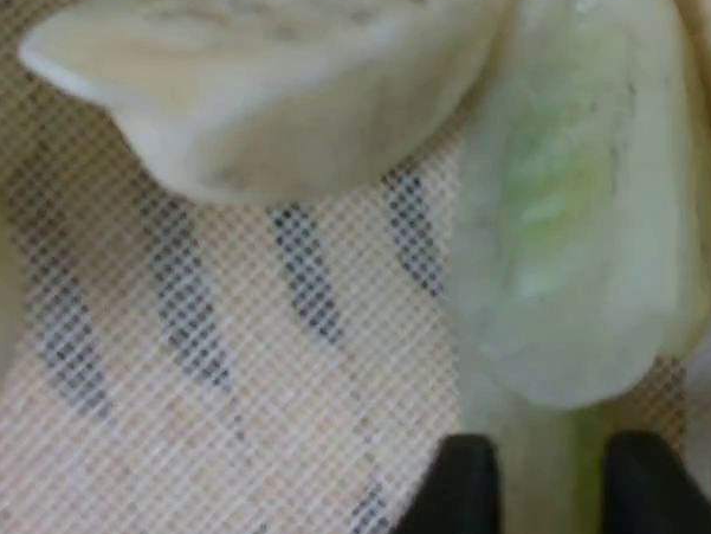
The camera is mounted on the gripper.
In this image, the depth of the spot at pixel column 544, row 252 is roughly 4.3 in.
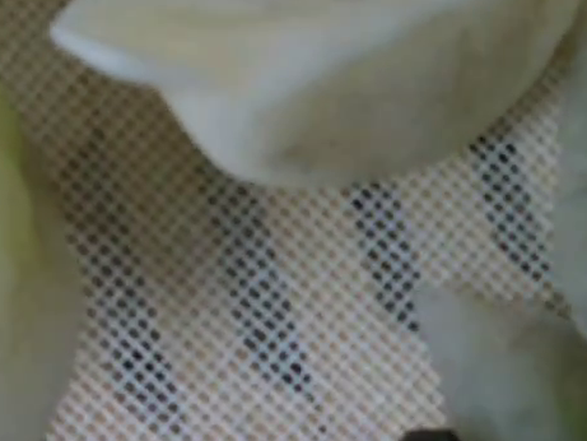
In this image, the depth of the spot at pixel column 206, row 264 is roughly 5.0 in.
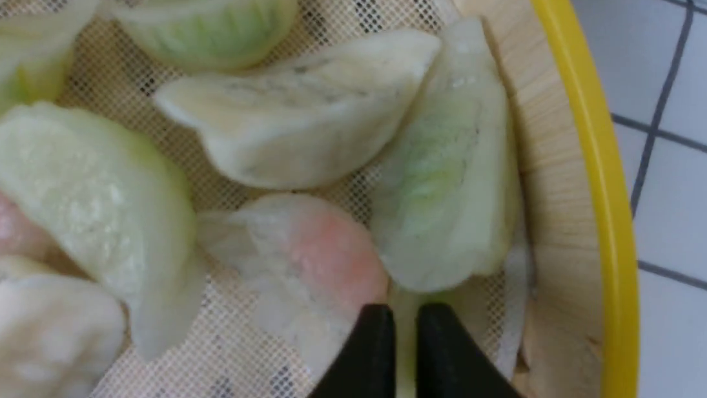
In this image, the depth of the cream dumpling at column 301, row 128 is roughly 4.4 in.
